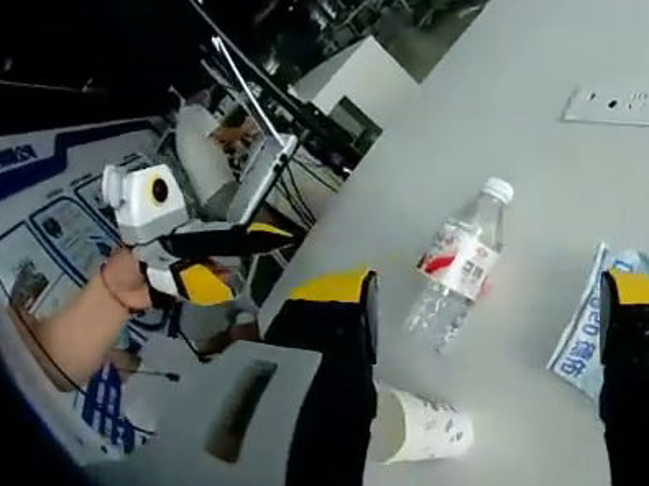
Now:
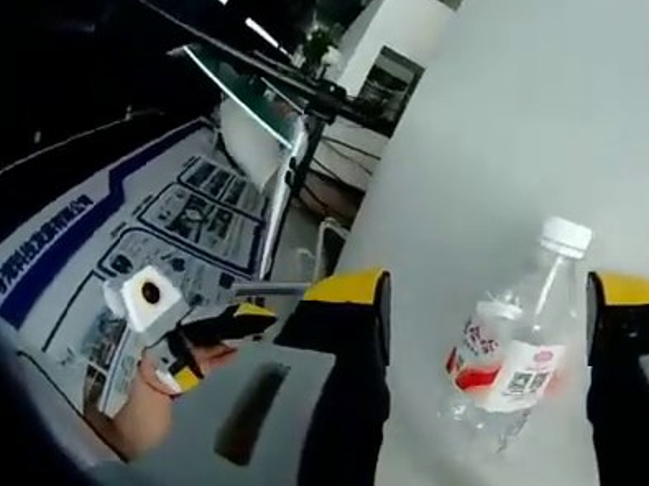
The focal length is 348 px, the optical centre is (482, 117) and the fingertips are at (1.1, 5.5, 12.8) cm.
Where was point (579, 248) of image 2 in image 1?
[506, 196]
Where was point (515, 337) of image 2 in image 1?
[467, 235]
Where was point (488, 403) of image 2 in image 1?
[446, 280]
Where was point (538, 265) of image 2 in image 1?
[481, 201]
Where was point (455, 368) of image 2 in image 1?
[424, 263]
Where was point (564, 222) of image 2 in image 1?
[498, 180]
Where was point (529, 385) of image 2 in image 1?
[472, 273]
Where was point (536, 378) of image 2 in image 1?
[476, 270]
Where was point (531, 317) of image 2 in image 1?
[477, 226]
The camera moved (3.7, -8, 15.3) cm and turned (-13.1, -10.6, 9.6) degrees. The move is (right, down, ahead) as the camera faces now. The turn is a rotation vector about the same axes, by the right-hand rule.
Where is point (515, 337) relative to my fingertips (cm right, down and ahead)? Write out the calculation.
Match in image 1: (467, 235)
Lens distortion: too large to triangulate
Depth ≈ 14.9 cm
Right of the camera ≈ 1.7 cm
Down from the camera ≈ 11.1 cm
Offset = (right, down, depth) − fingertips = (1.7, 11.1, 14.9) − (1.1, 5.5, 12.8) = (0.6, 5.6, 2.1) cm
Between the fingers? no
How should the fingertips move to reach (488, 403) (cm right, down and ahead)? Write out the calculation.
Match in image 1: (446, 280)
Lens distortion: too large to triangulate
Depth ≈ 13.8 cm
Right of the camera ≈ 0.4 cm
Down from the camera ≈ 15.2 cm
Offset = (right, down, depth) − fingertips = (0.4, 15.2, 13.8) − (1.1, 5.5, 12.8) = (-0.7, 9.7, 1.0) cm
Between the fingers? no
